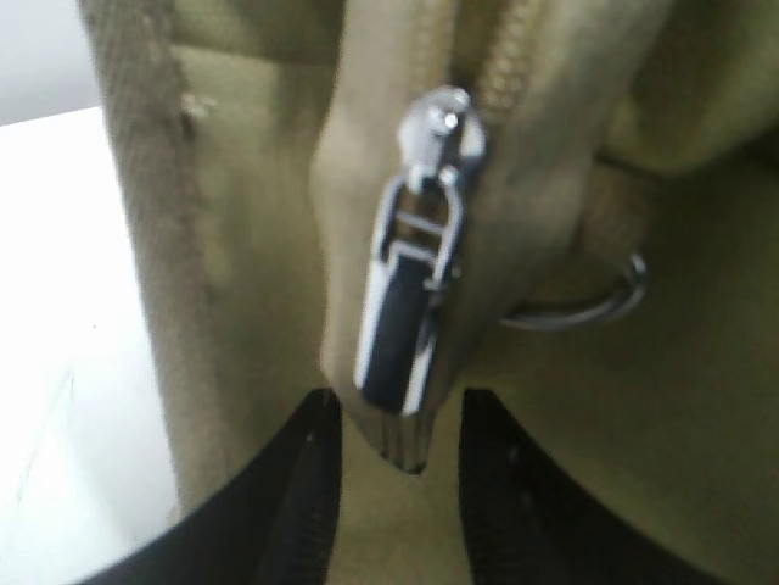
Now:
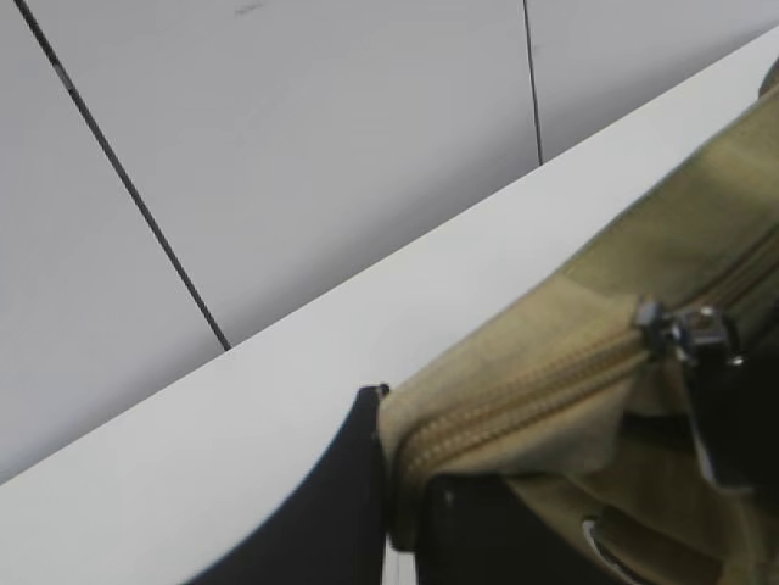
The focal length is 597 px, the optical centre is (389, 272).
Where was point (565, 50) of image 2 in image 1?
out of view
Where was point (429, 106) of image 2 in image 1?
out of view
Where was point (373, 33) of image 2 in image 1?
out of view
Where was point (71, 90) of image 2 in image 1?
out of view
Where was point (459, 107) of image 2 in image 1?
out of view
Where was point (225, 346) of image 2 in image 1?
out of view
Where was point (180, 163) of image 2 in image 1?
out of view
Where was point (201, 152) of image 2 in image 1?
out of view
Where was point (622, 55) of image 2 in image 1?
out of view
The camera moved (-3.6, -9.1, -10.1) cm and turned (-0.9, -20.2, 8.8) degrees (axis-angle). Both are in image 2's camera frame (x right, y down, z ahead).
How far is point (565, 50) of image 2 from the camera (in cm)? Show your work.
Match in image 1: out of view, so can't triangulate
Estimated depth ≈ 60.4 cm
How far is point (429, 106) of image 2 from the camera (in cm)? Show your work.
Match in image 1: out of view, so can't triangulate
Estimated depth ≈ 53.9 cm
